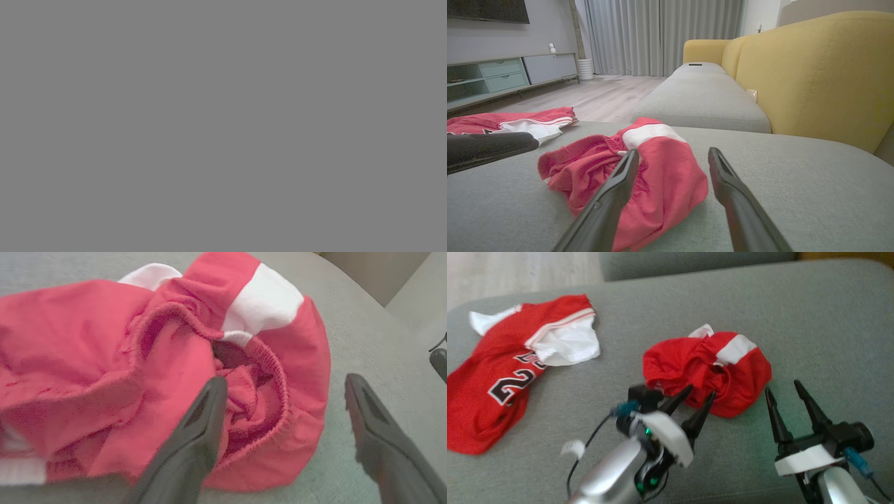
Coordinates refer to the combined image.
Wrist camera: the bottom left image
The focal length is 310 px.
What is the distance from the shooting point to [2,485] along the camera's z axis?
167mm

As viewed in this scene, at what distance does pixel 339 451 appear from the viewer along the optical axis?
26.0 centimetres

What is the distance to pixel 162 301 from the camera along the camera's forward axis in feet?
0.58

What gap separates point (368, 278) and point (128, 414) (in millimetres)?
811

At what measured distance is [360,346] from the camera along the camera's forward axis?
40.2cm

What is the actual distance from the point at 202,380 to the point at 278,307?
0.226 feet

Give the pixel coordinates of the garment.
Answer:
[103, 370]

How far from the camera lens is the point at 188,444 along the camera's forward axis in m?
0.08

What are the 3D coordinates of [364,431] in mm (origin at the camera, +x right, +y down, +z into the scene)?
(38, 15, 78)

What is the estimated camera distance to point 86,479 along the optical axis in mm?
180

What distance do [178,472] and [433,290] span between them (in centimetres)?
107.5

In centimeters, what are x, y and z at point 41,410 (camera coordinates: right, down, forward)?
(-7.5, 1.3, 14.2)

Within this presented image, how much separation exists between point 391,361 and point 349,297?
6.77 inches

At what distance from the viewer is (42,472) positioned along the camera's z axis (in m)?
0.16

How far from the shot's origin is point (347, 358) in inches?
14.43

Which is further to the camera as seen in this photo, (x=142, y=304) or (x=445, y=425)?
(x=445, y=425)

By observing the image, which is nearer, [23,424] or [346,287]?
[23,424]

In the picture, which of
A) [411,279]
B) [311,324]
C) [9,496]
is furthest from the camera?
[411,279]
